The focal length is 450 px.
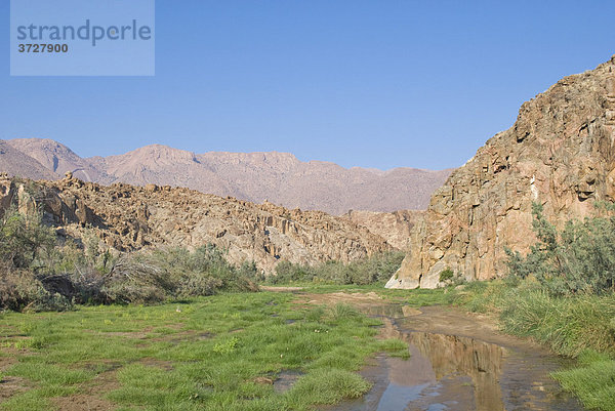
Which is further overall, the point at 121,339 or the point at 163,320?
the point at 163,320

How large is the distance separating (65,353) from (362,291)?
107 feet

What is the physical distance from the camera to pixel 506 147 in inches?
1607

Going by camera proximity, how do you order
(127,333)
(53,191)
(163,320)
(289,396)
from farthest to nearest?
(53,191) > (163,320) > (127,333) > (289,396)

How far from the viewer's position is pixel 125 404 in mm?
7383

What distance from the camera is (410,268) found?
45.8m

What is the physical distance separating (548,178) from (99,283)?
31.1 m

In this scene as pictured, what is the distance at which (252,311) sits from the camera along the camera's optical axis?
21891 mm

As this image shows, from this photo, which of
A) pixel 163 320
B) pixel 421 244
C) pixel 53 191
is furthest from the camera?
pixel 53 191

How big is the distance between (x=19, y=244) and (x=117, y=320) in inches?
285

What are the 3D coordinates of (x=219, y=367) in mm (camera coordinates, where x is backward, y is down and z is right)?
(-9727, 3465, -1875)

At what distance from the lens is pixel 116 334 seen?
45.9 feet

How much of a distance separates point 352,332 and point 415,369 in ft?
15.7

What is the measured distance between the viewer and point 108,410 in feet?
23.3

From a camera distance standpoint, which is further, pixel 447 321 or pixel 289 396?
pixel 447 321

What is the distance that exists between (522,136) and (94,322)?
119 feet

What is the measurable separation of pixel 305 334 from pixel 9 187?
5882 centimetres

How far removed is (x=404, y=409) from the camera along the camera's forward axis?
7898 mm

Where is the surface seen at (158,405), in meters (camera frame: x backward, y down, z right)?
(-7.21, 3.17, -2.36)

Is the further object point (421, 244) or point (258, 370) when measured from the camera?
point (421, 244)

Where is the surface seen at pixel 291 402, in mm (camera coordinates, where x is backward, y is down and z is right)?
(-7715, 3340, -270)

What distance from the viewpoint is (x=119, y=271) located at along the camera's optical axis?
24688 mm

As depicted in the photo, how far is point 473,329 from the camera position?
1697cm
